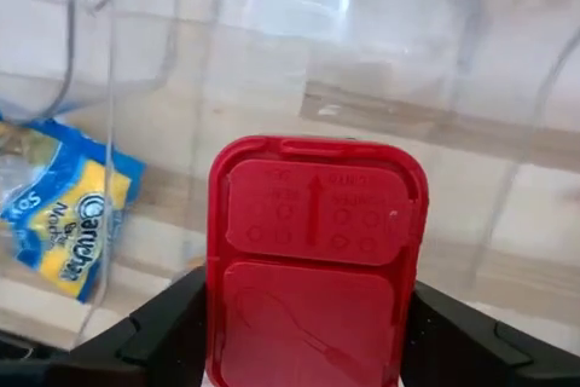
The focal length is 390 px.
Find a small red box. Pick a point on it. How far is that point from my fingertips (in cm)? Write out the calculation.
Where the fingertips would meet: pixel (301, 286), depth ≈ 10.9 cm
Small red box: pixel (315, 219), depth ≈ 8.6 cm
Ahead = object depth - fingertip depth = 8.6 - 10.9 = -2.3 cm
Right of the fingertips ≈ 0.1 cm
Down from the fingertips ≈ -1.8 cm
Straight-line distance = √(ahead² + right² + down²) = √((-2.3)² + 0.1² + (-1.8)²) = 2.9 cm
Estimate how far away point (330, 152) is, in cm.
8.3
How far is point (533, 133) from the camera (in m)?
0.21
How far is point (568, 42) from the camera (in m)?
0.20
